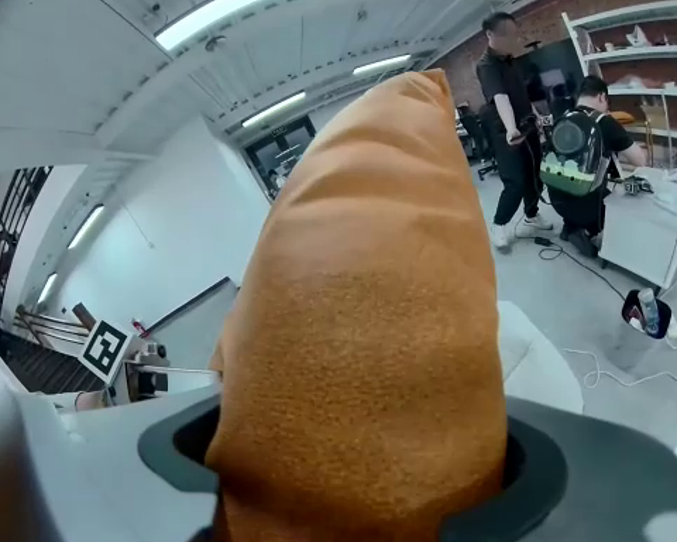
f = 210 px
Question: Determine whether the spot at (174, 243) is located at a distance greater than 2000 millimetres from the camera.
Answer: Yes.

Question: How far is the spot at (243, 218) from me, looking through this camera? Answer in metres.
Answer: 3.227 metres, roughly.

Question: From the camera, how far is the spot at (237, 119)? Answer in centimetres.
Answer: About 316.7 centimetres.

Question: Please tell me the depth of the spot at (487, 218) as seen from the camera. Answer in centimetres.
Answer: Roughly 187.7 centimetres from the viewpoint.

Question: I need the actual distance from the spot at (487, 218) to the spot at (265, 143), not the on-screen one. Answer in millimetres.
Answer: Approximately 4772 millimetres.

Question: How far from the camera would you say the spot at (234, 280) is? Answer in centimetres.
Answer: Roughly 354.4 centimetres.

